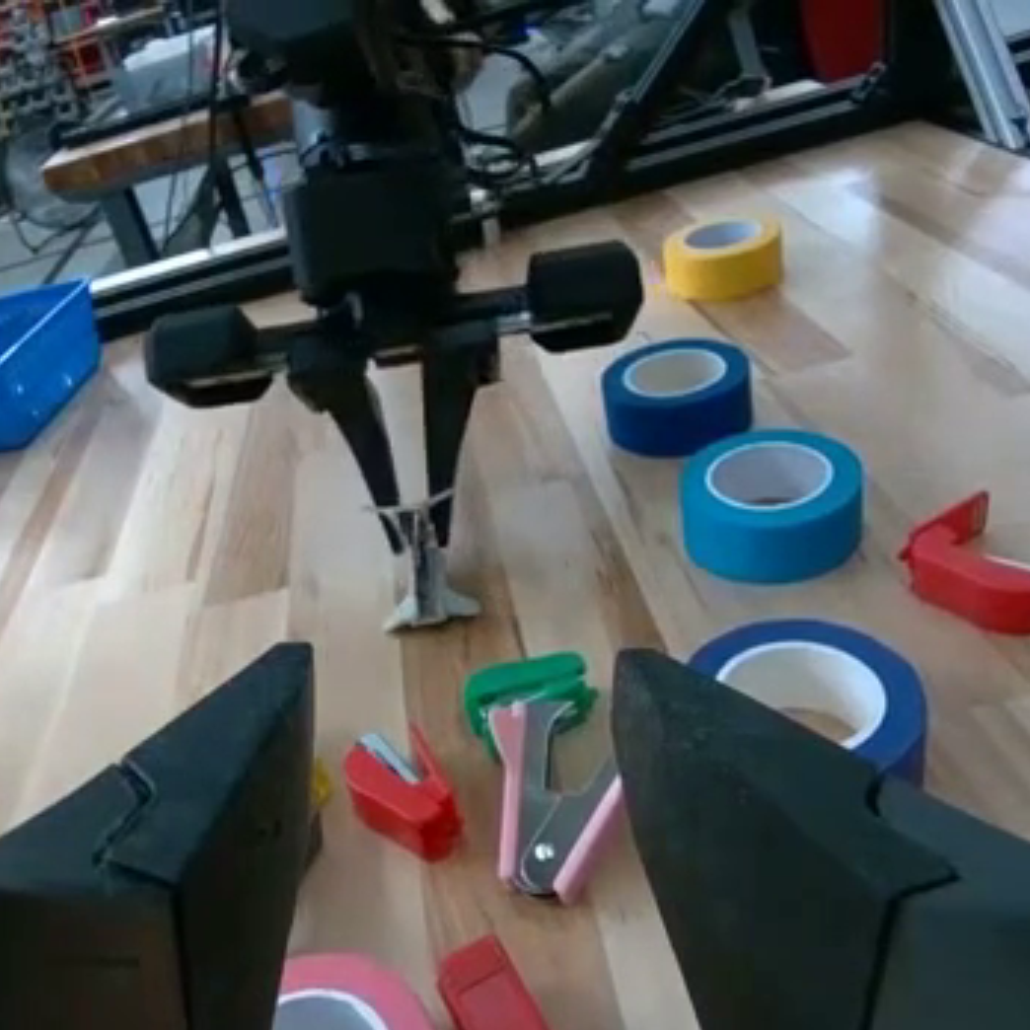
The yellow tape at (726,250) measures 5.9 cm across.
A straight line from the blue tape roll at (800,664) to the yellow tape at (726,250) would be 31.2 cm long.
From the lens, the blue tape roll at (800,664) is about 26.7 cm away.
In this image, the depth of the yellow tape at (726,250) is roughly 50.6 cm.
